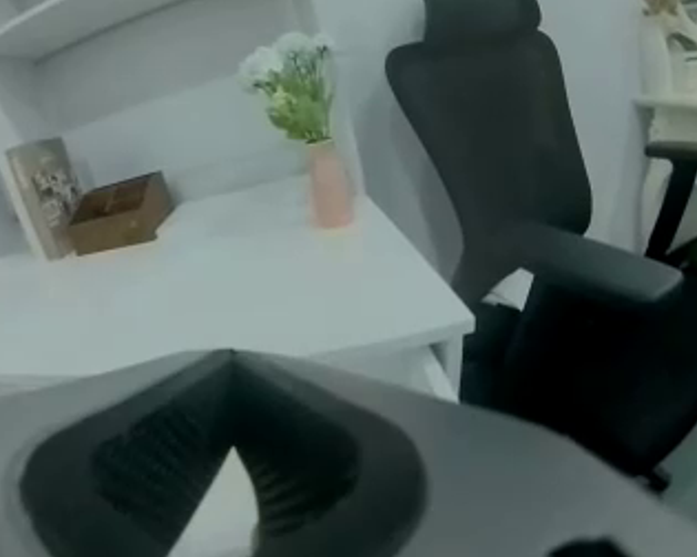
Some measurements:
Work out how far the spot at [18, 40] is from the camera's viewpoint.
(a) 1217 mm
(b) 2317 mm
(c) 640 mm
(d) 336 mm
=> d
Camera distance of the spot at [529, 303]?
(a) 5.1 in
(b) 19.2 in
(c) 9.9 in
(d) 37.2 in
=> b
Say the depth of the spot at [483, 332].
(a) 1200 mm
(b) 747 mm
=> b
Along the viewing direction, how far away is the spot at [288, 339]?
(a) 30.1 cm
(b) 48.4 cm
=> a
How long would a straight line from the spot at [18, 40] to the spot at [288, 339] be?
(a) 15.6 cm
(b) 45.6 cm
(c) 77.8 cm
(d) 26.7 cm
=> c
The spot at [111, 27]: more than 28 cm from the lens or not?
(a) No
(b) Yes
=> b
